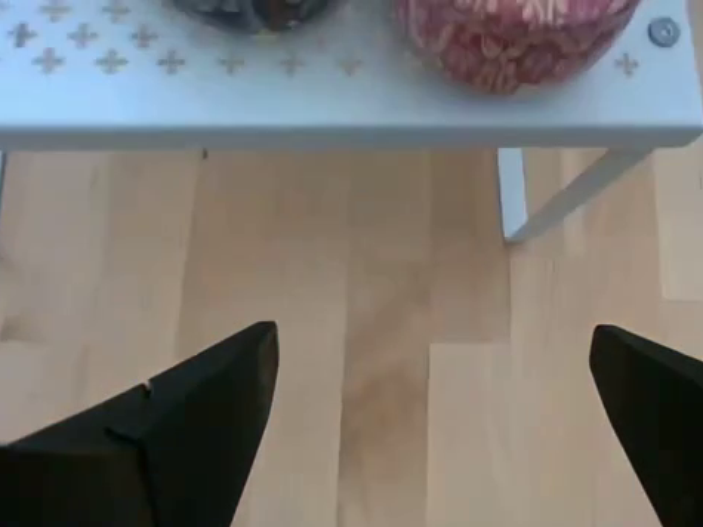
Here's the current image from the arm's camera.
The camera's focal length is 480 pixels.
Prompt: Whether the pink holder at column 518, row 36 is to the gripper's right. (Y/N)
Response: Y

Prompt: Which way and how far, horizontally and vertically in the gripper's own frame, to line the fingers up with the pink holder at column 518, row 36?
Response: right 1.8 cm, then up 6.6 cm

